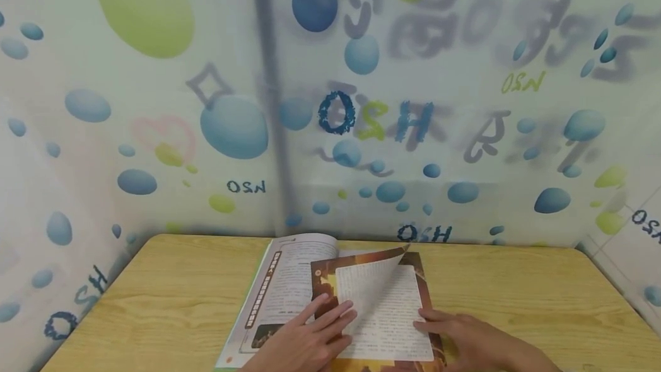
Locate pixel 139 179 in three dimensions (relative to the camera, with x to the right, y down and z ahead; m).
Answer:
(-0.378, -0.015, 0.613)

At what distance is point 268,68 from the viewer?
1.545 ft

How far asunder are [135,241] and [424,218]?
644mm

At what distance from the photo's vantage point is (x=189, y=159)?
585 mm

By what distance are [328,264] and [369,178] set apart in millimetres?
213

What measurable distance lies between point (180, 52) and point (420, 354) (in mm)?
636

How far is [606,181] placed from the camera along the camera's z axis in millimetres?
533

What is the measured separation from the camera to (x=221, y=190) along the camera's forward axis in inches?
24.79

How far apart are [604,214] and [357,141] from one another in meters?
0.552

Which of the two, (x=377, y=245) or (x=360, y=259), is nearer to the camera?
(x=360, y=259)

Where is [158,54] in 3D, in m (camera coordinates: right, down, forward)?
(-0.259, -0.221, 0.470)

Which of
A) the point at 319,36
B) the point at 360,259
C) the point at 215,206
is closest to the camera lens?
the point at 319,36

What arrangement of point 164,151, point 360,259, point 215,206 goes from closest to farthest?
point 360,259
point 164,151
point 215,206

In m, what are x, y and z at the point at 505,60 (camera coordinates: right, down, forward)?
(0.262, -0.208, 0.439)

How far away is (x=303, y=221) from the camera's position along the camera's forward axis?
68.3cm

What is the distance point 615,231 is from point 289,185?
2.227 feet

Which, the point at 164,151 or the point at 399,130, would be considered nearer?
the point at 399,130

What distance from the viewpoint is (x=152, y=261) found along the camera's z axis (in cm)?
63.9

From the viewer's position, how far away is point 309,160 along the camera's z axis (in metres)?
0.586

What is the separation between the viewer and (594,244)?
0.631m

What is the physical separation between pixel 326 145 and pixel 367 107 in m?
0.112

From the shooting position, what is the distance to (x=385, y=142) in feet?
1.756
